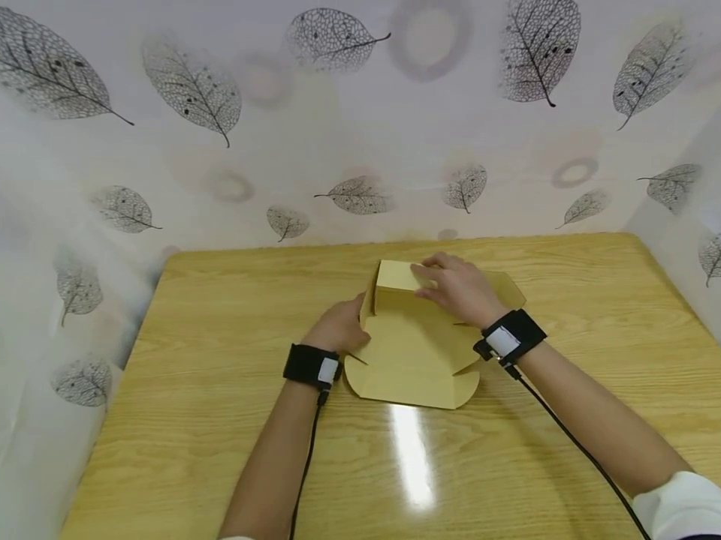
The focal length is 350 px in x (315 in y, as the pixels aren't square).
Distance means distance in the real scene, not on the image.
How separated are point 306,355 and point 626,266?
2.136 feet

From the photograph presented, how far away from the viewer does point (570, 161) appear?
58.4 centimetres

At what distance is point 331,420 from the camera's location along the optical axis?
1.718 ft

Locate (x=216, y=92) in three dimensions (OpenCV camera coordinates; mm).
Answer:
(-176, -242, 446)

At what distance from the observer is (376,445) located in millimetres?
504

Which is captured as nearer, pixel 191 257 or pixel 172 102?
pixel 172 102

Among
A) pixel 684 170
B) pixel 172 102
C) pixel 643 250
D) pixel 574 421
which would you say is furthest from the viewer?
pixel 643 250

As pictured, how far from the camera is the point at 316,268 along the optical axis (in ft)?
2.33

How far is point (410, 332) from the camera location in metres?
0.60

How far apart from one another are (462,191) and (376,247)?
0.722 ft

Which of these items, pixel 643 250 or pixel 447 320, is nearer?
pixel 447 320

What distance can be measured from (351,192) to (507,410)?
1.509ft

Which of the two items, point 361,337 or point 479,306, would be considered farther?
point 361,337

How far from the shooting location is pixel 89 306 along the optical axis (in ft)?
1.78

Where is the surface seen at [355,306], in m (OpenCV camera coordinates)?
(-0.007, 0.063, 0.546)

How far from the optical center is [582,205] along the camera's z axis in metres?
0.66

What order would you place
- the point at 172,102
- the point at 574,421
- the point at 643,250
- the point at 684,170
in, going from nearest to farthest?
the point at 574,421
the point at 172,102
the point at 684,170
the point at 643,250

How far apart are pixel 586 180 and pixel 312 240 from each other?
0.53m

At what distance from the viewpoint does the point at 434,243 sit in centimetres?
74.4

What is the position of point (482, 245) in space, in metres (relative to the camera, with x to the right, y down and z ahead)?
(0.257, -0.057, 0.735)

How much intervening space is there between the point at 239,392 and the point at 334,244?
35.4 centimetres

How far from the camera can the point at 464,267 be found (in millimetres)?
512

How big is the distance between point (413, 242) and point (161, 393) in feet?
1.75
